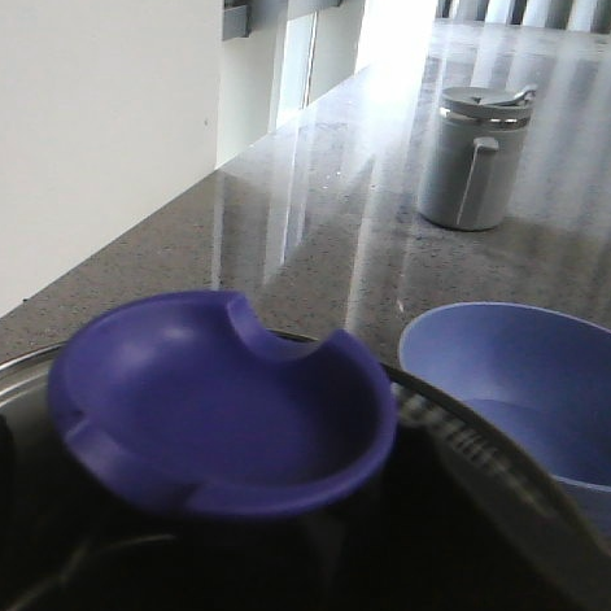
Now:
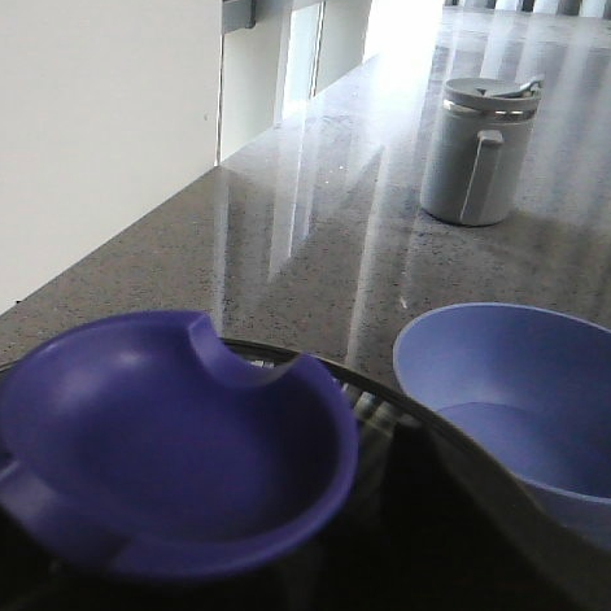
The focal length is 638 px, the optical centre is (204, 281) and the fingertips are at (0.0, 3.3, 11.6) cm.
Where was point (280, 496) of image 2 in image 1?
[325, 453]
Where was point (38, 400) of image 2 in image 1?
[96, 367]
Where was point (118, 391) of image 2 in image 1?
[168, 361]
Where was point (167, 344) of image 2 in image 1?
[208, 321]
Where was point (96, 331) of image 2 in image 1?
[142, 308]
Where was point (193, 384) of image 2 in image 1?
[235, 357]
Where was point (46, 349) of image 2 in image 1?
[98, 324]
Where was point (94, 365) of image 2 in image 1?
[142, 338]
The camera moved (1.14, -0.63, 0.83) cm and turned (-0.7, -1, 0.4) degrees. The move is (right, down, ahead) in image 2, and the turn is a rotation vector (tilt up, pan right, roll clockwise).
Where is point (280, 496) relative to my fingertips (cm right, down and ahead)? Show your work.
Match in image 1: (325, 453)
Lens distortion: small
Without the rotation = (325, 453) rotated by (0.7, 1, -0.4) degrees = (337, 444)
Shift in x = 337 - 280 = 57 px
Pixels from centre = 337 - 204 = 133 px
Depth = (focal length × move right - pixels from centre × move ahead) / shift = (638 × 1.14 - 133 × 0.83) / 57 = (727.32 - 110.39) / 57 = 616.93 / 57 = 10.8 cm
Right of the camera = (x - centre x) × depth / focal length = (280 - 204) × 10.8 / 638 = 1.3 cm
Down from the camera = (y - centre y) × depth / focal length = (496 - 281) × 10.8 / 638 = 3.6 cm
Offset = (right, down, depth) - fingertips = (1.3, 3.6, 10.8) - (0.0, 3.3, 11.6) = (1.3, 0.3, -0.8) cm
Would the fingertips close on that exact spot? yes
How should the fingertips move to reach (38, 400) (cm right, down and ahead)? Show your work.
Match in image 1: (96, 367)
Lens distortion: small
Without the rotation = (96, 367) rotated by (0.7, 1, -0.4) degrees = (108, 360)
Shift in x = 108 - 38 = 70 px
Pixels from centre = 108 - 204 = -96 px
Depth = (focal length × move right - pixels from centre × move ahead) / shift = (638 × 1.14 - (-96) × 0.83) / 70 = (727.32 - (-79.68)) / 70 = 807 / 70 = 11.5 cm
Right of the camera = (x - centre x) × depth / focal length = (38 - 204) × 11.5 / 638 = -3.0 cm
Down from the camera = (y - centre y) × depth / focal length = (400 - 281) × 11.5 / 638 = 2.1 cm
Offset = (right, down, depth) - fingertips = (-3.0, 2.1, 11.5) - (0.0, 3.3, 11.6) = (-3.0, -1.2, -0.1) cm
Would the fingertips close on that exact spot? maybe
